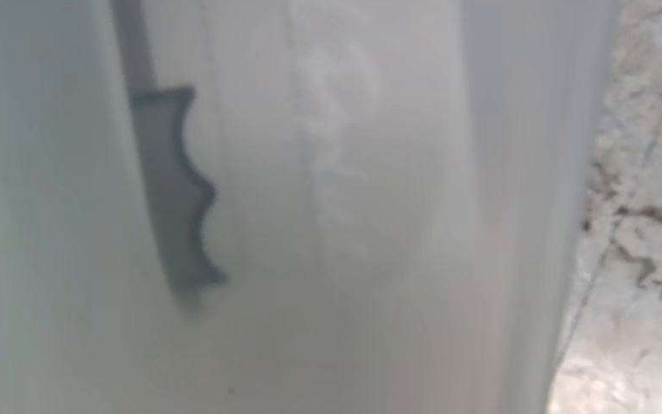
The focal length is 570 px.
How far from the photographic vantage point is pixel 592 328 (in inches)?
4.61

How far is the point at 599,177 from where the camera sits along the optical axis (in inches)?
4.34

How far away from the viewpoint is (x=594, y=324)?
117mm

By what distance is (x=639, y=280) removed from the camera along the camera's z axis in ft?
0.38

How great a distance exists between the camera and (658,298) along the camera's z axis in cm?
11.6

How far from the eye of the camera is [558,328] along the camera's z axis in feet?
0.38

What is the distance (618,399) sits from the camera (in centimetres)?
12.1

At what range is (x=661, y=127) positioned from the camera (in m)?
0.11

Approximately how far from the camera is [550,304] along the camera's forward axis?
0.369 feet
